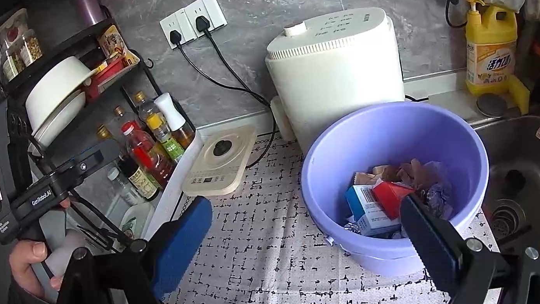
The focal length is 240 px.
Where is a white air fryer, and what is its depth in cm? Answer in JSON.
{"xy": [331, 65], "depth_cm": 29.9}
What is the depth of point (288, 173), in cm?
49.7
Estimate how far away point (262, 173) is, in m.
0.52
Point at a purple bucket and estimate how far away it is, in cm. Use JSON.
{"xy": [398, 132], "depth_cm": 30.5}
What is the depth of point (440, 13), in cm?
43.2
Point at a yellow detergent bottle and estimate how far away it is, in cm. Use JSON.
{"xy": [493, 32], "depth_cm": 36.1}
